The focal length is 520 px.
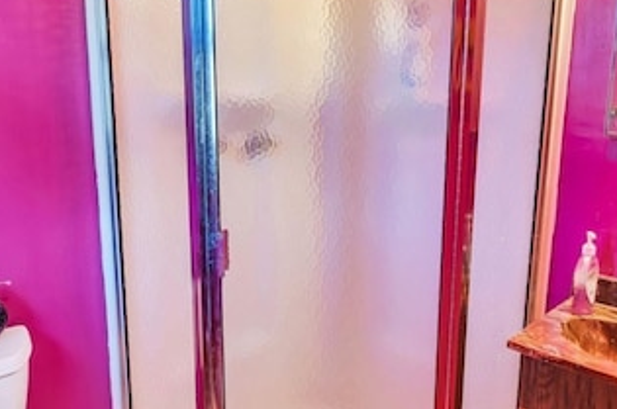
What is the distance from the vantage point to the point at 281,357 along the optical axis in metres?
1.52

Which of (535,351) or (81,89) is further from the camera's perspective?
(81,89)

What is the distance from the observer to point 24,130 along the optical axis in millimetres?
1419

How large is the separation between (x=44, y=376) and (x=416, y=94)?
4.37ft

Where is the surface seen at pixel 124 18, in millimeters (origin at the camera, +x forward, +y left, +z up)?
(1486, 516, 526)

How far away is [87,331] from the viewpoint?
1.64 meters

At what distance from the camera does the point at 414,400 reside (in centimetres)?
143

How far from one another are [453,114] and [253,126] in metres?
0.51

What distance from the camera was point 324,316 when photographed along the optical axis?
5.05 feet

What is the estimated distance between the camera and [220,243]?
1.34m

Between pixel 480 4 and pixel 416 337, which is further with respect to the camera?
pixel 416 337

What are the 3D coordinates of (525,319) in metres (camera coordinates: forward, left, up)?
(1.69, -0.71, -0.37)

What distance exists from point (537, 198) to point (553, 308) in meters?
0.35

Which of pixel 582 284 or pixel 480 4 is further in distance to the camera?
pixel 582 284

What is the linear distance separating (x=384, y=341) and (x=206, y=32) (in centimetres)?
96

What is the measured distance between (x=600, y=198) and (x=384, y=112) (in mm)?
705

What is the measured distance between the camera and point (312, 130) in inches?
56.3

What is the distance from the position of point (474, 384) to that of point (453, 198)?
55cm

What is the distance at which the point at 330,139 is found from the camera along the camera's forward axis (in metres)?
1.44

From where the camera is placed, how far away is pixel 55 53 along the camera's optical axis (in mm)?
1450

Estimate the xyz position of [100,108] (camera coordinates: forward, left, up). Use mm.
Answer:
(1551, 606, 283)
